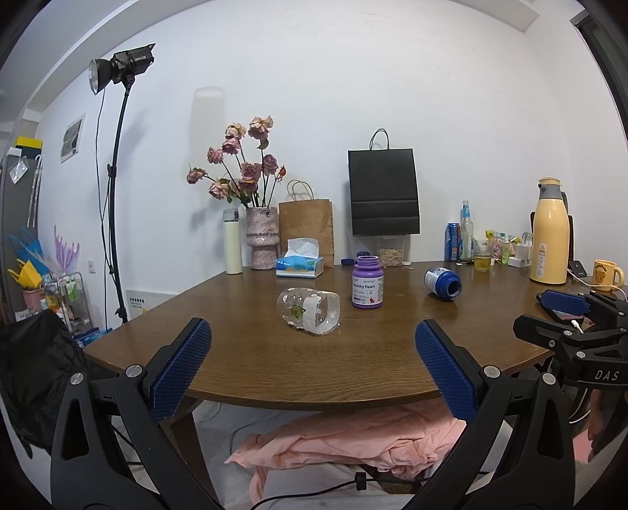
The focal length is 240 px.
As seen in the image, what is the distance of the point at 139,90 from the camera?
963 mm

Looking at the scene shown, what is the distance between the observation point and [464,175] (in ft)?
3.035

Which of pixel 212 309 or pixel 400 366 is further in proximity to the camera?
pixel 212 309

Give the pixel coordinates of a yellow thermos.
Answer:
[549, 235]

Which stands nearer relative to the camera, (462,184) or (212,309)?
(212,309)

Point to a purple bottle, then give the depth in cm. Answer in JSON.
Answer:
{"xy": [367, 282], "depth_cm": 45.7}

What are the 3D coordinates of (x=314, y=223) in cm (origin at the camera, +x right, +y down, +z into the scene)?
(0.7, -10.2, 93.7)

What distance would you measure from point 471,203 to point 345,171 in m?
0.614

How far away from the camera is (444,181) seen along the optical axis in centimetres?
93.8

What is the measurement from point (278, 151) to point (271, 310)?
73.8 centimetres

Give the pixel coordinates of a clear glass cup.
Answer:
[309, 310]

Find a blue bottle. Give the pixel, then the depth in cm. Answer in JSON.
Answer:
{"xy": [443, 283], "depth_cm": 46.0}

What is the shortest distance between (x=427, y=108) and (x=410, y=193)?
19.73 inches

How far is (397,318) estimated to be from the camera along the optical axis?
0.406m

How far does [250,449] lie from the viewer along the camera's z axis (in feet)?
0.881

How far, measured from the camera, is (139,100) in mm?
973

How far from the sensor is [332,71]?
2.989 feet

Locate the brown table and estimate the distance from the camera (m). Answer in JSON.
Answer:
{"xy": [274, 365], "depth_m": 0.280}

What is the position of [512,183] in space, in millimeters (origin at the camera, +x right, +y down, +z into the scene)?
(1032, -345, 900)

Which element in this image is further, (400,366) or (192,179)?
(192,179)

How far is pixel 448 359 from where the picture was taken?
7.3 centimetres

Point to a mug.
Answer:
(606, 274)

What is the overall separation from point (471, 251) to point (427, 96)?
0.755 meters
